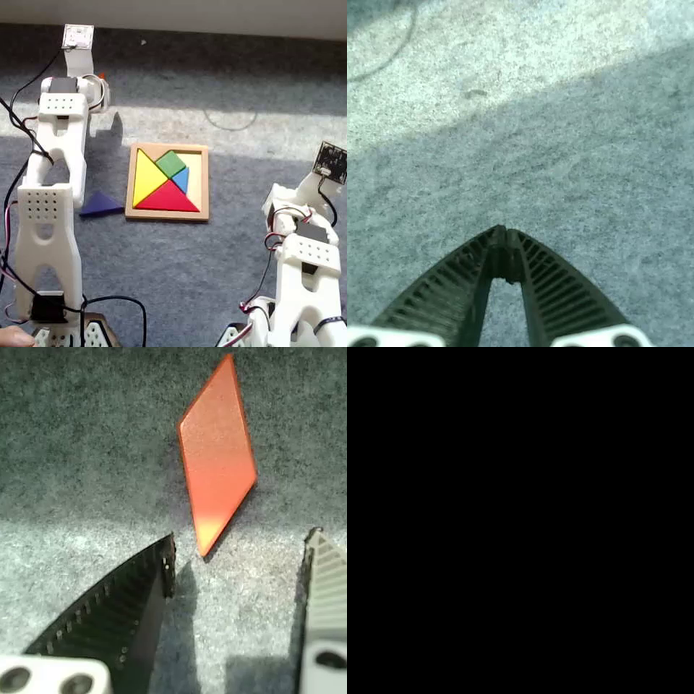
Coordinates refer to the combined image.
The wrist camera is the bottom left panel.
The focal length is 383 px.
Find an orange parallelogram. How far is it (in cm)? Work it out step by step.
Pixel: (218, 456)
Opposite edges: (183, 461), (251, 449)
Size in pixels = √((251 − 183)² + (461 − 449)²) = 69 px
True size ≈ 2.5 cm
Distance = focal length × true size / size in pixels = 383 × 2.5 / 69 = 13.9 cm
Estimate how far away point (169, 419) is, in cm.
15.1
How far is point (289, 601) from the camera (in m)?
0.14
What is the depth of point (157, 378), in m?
0.15
